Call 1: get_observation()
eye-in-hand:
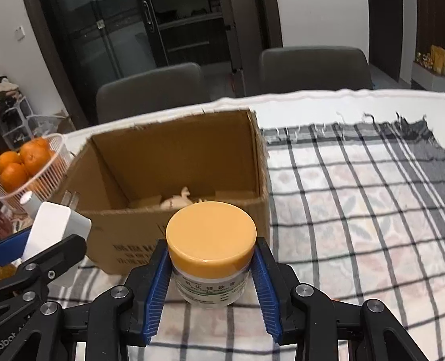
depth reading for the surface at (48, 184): 18.0 in
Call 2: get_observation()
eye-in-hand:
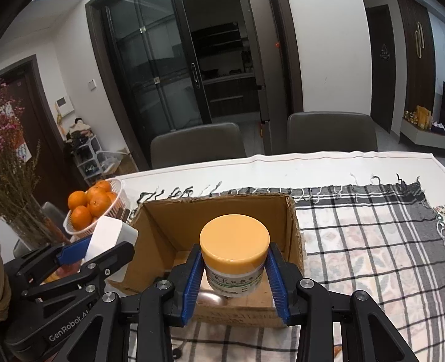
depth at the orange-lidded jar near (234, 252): 3.6 in
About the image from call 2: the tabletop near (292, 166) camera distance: 21.1 in
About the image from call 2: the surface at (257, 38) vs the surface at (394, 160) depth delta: 27.9 in
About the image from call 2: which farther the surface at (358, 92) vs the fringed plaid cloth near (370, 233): the surface at (358, 92)
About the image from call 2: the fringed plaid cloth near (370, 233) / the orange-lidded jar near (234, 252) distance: 14.3 in
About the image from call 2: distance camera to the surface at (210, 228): 4.3 in
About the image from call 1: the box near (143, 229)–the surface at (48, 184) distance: 16.2 in
